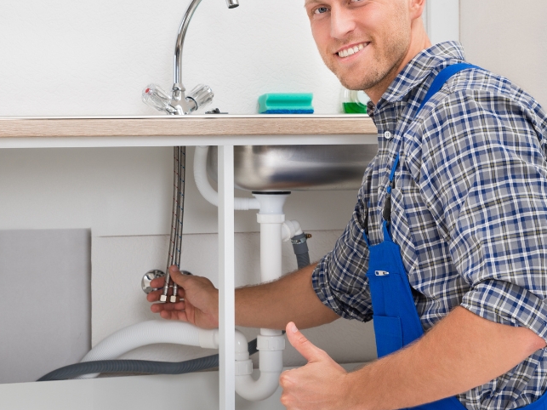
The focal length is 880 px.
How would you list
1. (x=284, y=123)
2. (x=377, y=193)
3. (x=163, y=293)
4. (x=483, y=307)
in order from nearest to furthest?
(x=483, y=307)
(x=377, y=193)
(x=284, y=123)
(x=163, y=293)

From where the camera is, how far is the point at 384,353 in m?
1.36

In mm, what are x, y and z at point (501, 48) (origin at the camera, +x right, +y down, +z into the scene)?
(536, -368, 2021)

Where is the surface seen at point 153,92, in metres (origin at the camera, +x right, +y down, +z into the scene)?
(-0.28, -0.26, 2.09)

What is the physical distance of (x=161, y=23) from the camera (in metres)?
2.23

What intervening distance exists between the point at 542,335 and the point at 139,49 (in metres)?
1.41

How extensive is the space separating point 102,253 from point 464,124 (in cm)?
131

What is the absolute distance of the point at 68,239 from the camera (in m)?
2.26

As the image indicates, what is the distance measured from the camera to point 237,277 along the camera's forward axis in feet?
7.63

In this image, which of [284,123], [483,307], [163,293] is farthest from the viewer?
[163,293]

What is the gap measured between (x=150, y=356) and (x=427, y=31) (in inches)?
44.0

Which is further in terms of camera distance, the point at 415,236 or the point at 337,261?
the point at 337,261

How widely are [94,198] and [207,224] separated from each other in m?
0.29

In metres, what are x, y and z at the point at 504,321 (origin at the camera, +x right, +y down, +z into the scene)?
(0.30, 0.15, 1.11)

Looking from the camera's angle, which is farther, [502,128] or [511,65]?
[511,65]

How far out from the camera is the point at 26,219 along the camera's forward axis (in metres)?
2.24

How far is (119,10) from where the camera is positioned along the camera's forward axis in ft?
7.28

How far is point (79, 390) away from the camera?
7.20 feet

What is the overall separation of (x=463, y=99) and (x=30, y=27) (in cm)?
134

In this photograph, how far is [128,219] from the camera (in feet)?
7.43

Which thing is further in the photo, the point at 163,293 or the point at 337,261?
the point at 163,293

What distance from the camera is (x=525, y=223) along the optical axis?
44.1 inches

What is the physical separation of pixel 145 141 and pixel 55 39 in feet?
2.24
